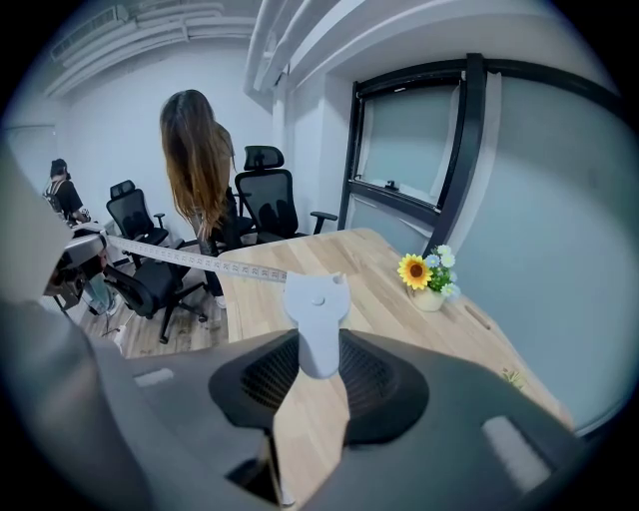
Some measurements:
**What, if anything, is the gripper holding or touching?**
The gripper appears to be holding a pale grey tab attached to a strip with ruler-like markings.

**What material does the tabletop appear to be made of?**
The tabletop appears to be made of light-coloured wood.

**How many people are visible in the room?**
Two people

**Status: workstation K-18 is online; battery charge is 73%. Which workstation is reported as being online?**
Workstation K-18

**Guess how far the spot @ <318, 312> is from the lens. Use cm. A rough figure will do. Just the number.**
11

